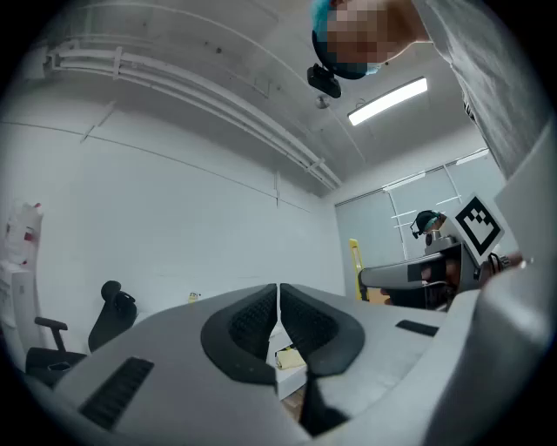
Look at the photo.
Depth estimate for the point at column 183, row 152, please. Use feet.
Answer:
3.7 ft.
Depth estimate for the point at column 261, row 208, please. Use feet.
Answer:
5.4 ft.
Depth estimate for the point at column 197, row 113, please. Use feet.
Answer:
4.5 ft.
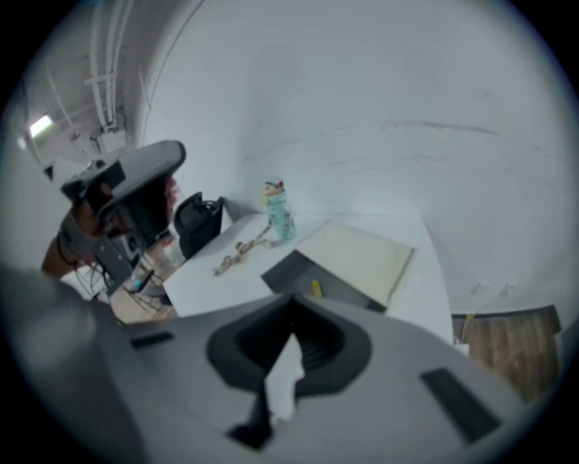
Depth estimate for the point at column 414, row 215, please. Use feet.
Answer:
1.3 ft.
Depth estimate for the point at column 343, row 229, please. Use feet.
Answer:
1.1 ft.
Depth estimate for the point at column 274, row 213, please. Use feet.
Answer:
1.4 ft.
